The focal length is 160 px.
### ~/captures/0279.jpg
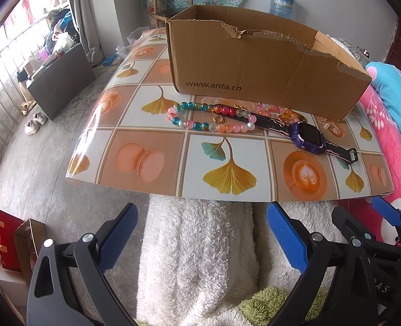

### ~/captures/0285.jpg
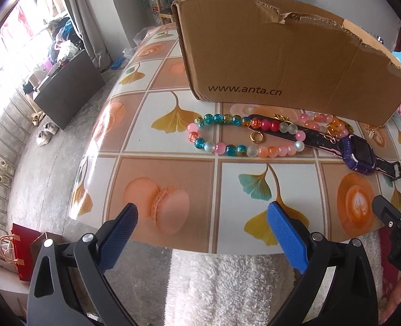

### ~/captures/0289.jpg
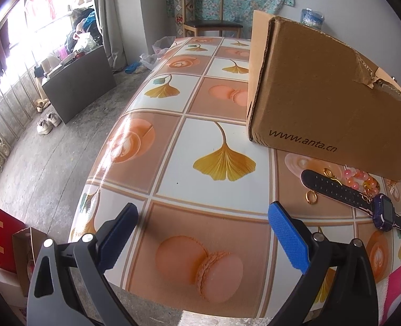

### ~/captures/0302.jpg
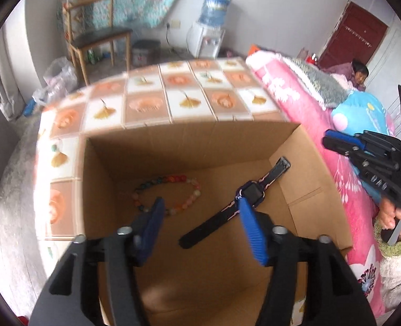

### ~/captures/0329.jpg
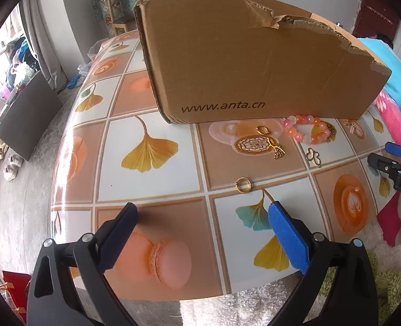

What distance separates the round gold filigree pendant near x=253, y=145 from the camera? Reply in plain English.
Approximately 0.141 m.
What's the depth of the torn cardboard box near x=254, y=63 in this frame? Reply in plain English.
Its depth is about 0.096 m.
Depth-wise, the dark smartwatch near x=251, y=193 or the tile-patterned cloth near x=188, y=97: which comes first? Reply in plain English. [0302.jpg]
Pretty sure it's the dark smartwatch.
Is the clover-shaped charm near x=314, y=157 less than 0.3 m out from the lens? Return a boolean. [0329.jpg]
true
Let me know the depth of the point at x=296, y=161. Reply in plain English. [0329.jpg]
Roughly 0.133 m from the viewpoint.
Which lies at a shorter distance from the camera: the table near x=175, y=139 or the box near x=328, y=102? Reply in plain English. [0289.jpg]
Should be the box.
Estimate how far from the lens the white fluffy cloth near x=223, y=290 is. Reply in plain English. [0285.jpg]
Roughly 0.107 m.
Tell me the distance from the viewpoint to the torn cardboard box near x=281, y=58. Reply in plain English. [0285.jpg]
Looks like 0.106 m.
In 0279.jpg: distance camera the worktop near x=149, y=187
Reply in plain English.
The depth is 0.159 m.
